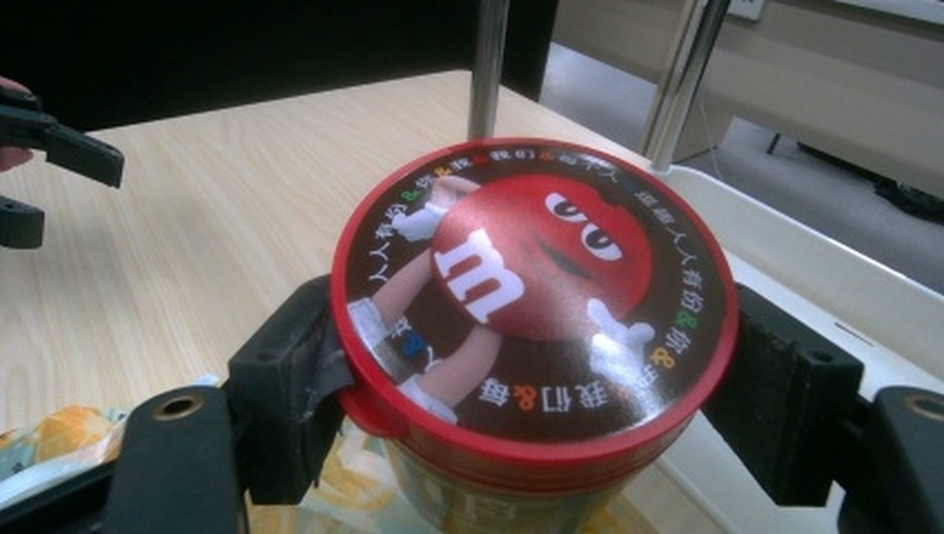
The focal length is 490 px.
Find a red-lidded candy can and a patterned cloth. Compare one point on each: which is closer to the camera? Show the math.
Red-lidded candy can: pixel (535, 292), depth ≈ 7.6 cm
Patterned cloth: pixel (70, 437), depth ≈ 19.9 cm
Depths: 7.6 < 19.9
Answer: red-lidded candy can
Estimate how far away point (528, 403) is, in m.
0.07
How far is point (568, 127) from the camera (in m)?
0.56
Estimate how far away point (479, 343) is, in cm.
7.1
